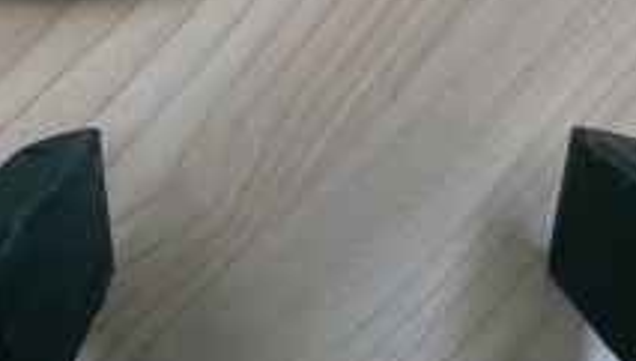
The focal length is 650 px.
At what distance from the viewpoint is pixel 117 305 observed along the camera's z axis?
98 mm

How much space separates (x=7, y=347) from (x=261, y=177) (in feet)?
0.188

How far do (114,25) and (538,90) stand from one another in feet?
0.261

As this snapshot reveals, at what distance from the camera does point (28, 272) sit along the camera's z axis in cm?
6.1

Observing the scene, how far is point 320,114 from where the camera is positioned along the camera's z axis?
115mm

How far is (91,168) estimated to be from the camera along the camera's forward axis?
76 millimetres

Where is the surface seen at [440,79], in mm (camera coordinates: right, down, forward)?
(22, -19, 119)

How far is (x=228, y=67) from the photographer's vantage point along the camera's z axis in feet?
0.388

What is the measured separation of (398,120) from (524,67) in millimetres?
27

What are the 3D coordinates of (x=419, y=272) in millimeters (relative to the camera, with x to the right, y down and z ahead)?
(16, 15, 103)

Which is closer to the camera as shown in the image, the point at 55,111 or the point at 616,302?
the point at 616,302

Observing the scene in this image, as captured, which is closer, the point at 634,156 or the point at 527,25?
the point at 634,156

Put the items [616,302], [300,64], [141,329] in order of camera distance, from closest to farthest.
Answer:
[616,302] < [141,329] < [300,64]

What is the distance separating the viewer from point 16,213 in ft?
0.199

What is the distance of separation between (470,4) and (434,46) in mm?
13

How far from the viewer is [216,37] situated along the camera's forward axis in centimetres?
12.1

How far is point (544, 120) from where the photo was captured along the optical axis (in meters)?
0.117

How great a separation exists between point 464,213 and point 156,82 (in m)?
0.059

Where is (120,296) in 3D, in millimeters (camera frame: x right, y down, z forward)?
(-31, 18, 99)

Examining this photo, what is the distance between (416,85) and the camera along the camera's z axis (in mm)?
118

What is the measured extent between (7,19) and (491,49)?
0.092 m

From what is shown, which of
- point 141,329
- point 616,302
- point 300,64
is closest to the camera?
point 616,302

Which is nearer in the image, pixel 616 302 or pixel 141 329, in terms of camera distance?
pixel 616 302
